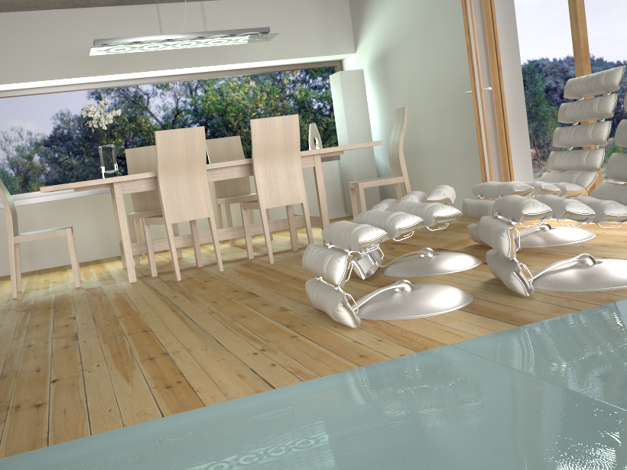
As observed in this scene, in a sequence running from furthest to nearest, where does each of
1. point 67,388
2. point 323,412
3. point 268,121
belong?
point 268,121
point 67,388
point 323,412

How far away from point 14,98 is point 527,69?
15.1 metres

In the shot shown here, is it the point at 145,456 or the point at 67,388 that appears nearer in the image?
the point at 145,456

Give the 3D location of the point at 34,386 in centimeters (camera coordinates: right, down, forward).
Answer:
(-104, 56, 250)

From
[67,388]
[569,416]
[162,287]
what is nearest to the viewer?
[569,416]

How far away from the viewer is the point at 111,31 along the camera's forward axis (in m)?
6.58

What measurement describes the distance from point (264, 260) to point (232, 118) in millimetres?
2999

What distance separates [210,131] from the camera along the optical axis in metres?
7.42

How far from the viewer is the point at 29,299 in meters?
4.66

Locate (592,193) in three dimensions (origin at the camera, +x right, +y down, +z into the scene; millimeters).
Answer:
(1304, -194, 3215)

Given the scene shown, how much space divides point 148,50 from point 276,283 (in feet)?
8.17

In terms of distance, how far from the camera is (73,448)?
6.06 ft

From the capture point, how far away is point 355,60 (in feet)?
24.8

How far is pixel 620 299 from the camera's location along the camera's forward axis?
2.62 m

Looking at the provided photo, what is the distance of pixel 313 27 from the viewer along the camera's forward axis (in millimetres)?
7338

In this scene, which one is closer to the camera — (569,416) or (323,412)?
(569,416)

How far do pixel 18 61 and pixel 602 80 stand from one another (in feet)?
16.7

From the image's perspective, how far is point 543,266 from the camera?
135 inches

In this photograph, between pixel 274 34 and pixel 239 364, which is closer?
pixel 239 364

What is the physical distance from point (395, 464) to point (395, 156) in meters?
4.51

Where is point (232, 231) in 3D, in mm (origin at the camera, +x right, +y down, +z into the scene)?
(-655, -25, 5477)

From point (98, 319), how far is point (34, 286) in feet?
6.48

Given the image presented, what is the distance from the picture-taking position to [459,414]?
1.74 metres
